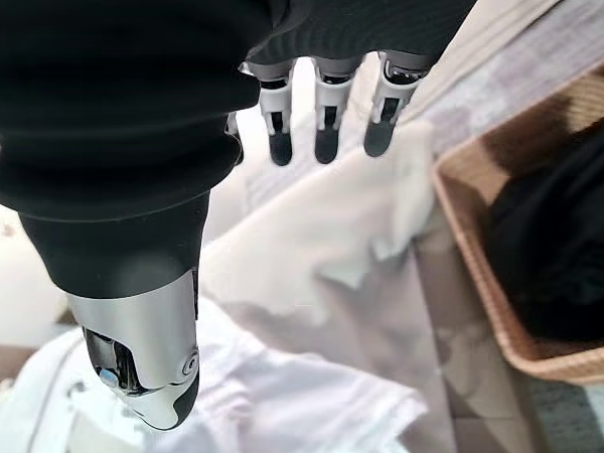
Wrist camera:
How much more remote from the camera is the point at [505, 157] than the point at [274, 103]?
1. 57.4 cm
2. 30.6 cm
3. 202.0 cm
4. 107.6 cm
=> 2. 30.6 cm
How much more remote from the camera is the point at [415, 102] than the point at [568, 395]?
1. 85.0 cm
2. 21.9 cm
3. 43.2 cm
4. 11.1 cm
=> 3. 43.2 cm
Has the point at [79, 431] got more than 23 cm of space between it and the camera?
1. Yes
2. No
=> 1. Yes
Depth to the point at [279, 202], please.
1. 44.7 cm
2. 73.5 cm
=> 1. 44.7 cm
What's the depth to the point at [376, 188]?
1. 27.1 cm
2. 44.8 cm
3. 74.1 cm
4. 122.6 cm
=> 2. 44.8 cm
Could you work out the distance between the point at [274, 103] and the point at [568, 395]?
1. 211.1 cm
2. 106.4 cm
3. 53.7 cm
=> 3. 53.7 cm
